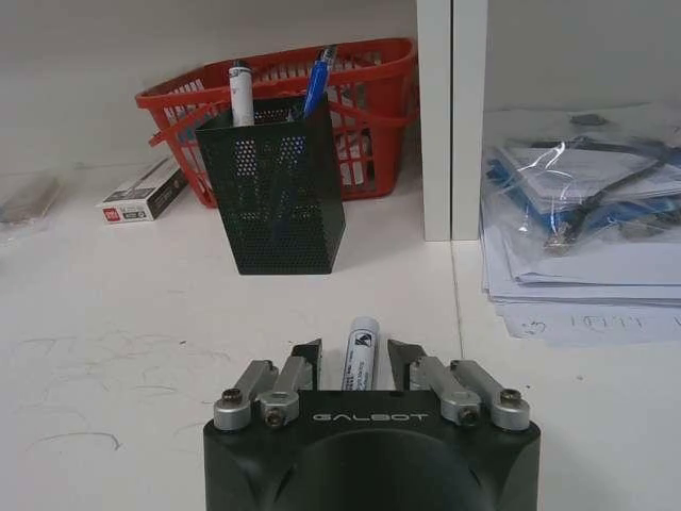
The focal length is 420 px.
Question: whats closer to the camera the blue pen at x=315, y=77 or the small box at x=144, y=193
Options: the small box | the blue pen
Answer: the blue pen

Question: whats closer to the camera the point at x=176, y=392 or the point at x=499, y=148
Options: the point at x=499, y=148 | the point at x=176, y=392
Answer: the point at x=176, y=392

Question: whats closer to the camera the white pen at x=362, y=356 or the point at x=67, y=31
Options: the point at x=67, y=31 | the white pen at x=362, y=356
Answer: the white pen at x=362, y=356

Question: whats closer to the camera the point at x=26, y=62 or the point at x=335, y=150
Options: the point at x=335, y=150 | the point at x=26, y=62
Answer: the point at x=335, y=150

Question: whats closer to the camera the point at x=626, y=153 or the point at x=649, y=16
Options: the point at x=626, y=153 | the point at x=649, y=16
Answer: the point at x=626, y=153

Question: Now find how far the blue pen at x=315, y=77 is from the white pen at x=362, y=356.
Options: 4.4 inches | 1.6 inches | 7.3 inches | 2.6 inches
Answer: 7.3 inches

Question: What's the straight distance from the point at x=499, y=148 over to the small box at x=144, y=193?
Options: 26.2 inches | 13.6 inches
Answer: 13.6 inches

